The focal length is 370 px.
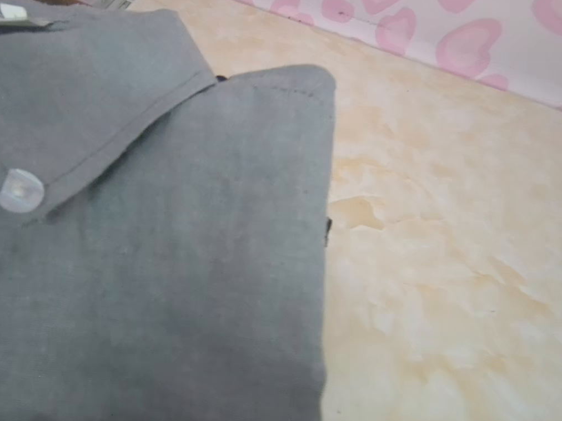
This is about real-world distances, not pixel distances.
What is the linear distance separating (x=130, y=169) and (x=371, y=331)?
0.602ft

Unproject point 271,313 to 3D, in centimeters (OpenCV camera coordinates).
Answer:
(-0.4, 3.0, 11.5)

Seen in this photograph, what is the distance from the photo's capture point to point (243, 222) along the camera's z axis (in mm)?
127

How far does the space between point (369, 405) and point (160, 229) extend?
16.7cm

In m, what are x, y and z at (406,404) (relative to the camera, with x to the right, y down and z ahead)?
(0.071, 0.107, 0.226)

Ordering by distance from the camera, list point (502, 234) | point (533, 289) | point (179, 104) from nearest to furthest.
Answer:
point (179, 104)
point (533, 289)
point (502, 234)

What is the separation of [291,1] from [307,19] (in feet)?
0.086

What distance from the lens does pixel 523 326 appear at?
0.283m

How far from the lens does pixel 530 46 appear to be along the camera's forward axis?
0.458m

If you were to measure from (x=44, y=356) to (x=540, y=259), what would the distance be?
34.8 cm

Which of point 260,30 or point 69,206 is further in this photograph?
point 260,30

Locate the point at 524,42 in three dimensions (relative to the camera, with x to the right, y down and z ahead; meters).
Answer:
(0.244, -0.160, 0.457)

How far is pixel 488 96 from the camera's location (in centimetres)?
44.1

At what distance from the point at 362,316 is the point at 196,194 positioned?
16.2 cm

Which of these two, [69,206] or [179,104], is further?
[179,104]

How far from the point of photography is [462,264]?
0.984ft

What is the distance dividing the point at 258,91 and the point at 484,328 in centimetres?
21.9

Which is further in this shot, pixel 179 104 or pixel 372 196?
pixel 372 196

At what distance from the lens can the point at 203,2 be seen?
0.415 meters

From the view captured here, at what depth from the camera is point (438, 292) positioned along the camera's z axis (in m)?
0.279

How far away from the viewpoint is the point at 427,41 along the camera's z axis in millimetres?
469

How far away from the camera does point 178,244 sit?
4.69 inches

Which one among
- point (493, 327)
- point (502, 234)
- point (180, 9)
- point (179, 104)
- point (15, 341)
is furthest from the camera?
point (180, 9)
